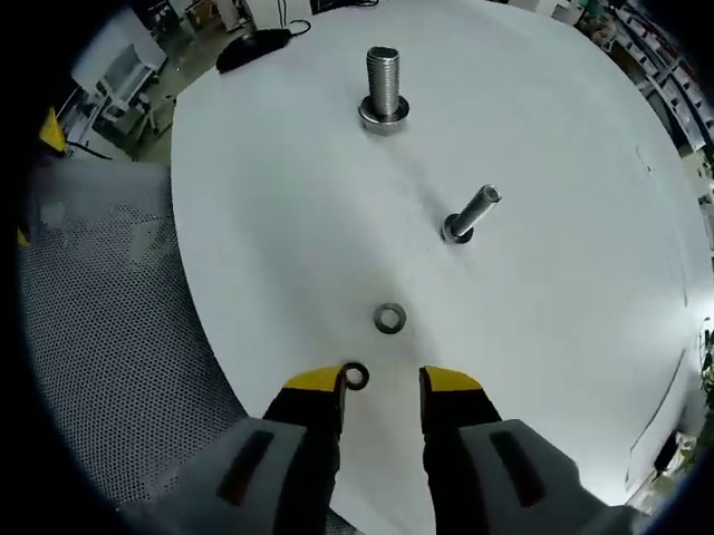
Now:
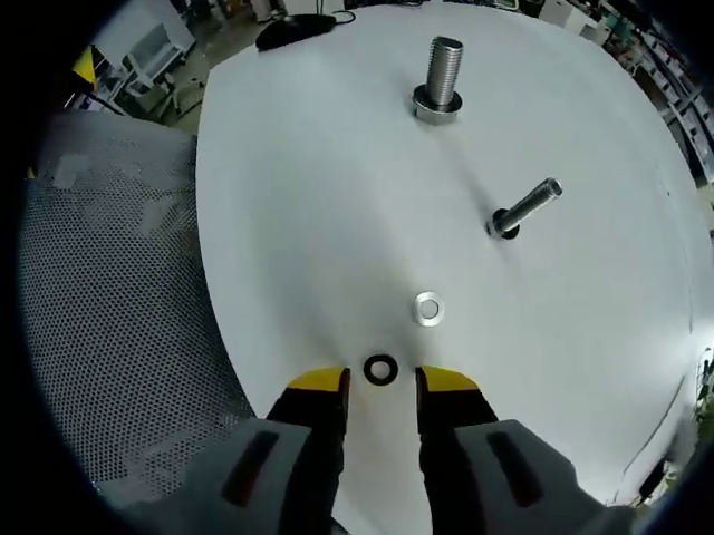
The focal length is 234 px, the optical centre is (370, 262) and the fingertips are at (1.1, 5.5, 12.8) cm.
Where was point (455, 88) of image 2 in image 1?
[401, 95]
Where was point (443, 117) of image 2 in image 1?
[391, 127]
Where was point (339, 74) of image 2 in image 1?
[294, 93]
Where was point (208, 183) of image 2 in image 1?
[184, 209]
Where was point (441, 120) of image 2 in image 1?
[389, 130]
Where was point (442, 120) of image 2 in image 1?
[391, 130]
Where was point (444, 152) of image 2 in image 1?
[395, 161]
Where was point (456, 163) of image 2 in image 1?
[407, 171]
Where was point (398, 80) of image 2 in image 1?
[351, 91]
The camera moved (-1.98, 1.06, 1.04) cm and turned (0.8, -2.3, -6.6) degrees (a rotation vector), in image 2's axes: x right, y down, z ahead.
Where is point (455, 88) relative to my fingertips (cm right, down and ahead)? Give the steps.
In image 1: (401, 95)
Lens distortion: too large to triangulate
Estimated depth ≈ 15.5 cm
Right of the camera ≈ 7.6 cm
Down from the camera ≈ -15.5 cm
From the fingertips = (right, down, depth) - fingertips = (7.6, -15.5, 15.5) - (1.1, 5.5, 12.8) = (6.5, -21.0, 2.7) cm
Is that point where the fingertips would close? no
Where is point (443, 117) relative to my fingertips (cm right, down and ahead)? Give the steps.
In image 1: (391, 127)
Lens distortion: too large to triangulate
Estimated depth ≈ 13.3 cm
Right of the camera ≈ 5.0 cm
Down from the camera ≈ -10.0 cm
From the fingertips = (right, down, depth) - fingertips = (5.0, -10.0, 13.3) - (1.1, 5.5, 12.8) = (3.9, -15.5, 0.5) cm
Is that point where the fingertips would close? no
